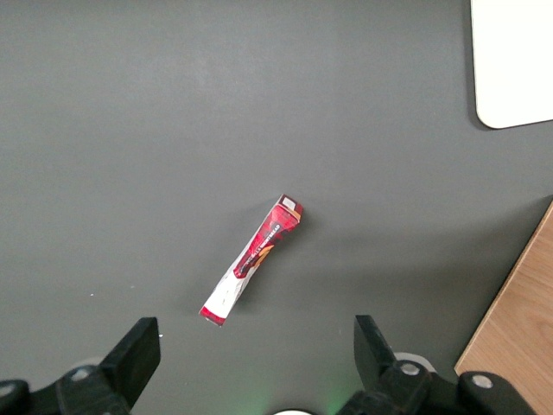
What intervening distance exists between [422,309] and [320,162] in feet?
1.047

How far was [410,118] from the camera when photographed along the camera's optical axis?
52.5 centimetres

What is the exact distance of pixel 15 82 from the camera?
54.9cm

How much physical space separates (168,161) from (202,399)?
46.6 centimetres

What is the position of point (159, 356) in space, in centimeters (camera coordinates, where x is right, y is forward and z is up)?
(-5.4, 15.2, -6.6)

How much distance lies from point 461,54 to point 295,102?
259mm

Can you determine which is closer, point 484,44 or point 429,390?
point 429,390

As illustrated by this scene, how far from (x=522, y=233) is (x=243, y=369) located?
1.804 ft

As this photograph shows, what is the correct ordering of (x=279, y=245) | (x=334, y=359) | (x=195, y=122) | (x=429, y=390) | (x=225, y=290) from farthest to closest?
(x=334, y=359) → (x=279, y=245) → (x=195, y=122) → (x=225, y=290) → (x=429, y=390)

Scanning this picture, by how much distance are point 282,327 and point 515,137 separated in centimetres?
49.9

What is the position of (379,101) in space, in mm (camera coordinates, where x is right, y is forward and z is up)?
(158, 523, 173)

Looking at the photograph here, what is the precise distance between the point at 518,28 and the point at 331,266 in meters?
0.456

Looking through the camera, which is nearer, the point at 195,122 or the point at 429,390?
the point at 429,390

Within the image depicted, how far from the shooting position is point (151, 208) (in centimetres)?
58.1

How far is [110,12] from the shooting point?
51.8 cm

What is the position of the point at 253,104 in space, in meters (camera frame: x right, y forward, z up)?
(-0.040, 0.535, 0.172)

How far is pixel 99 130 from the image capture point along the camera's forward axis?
0.558m

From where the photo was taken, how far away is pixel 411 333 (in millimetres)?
603

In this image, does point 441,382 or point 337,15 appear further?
point 337,15

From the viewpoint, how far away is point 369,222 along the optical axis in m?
0.565

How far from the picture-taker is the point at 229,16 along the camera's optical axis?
20.06 inches

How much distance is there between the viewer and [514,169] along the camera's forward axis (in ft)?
1.747

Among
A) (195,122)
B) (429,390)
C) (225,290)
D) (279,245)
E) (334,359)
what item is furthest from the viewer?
(334,359)
